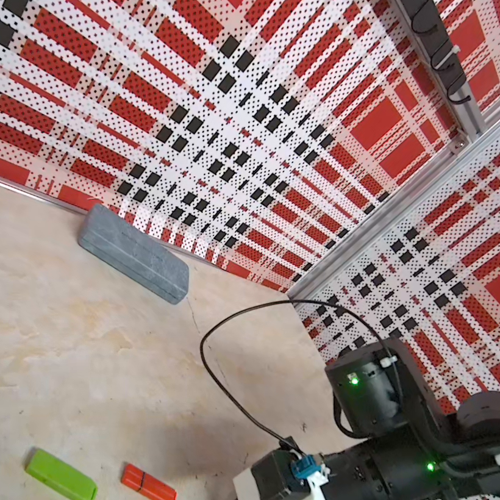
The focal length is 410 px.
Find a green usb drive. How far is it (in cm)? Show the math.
Pixel: (47, 466)
Edge pixels: (30, 459), (94, 497)
Size in pixels = √((94 − 30)² + (497 − 459)²) = 74 px
Real size ≈ 5.8 cm
Distance from the camera = focal length × real size ÷ size in pixels = 410 × 5.8 ÷ 74 = 32.1 cm
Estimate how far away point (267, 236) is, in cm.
82.6
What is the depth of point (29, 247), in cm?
46.6
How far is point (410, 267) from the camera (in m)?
0.83
